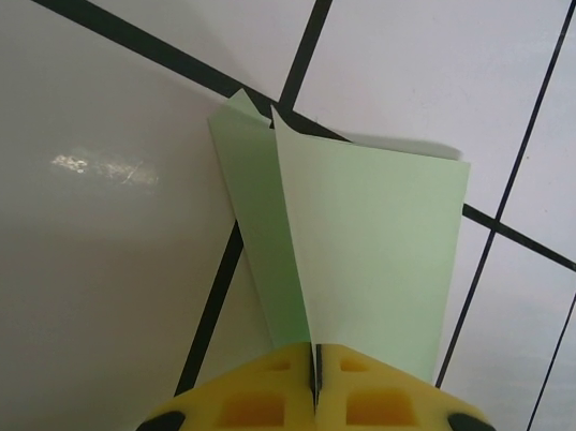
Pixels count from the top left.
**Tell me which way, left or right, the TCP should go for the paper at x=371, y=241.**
Right

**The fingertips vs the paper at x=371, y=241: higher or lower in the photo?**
Lower

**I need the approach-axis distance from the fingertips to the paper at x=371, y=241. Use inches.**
1.1 in

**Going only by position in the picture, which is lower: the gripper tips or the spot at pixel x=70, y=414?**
The spot at pixel x=70, y=414

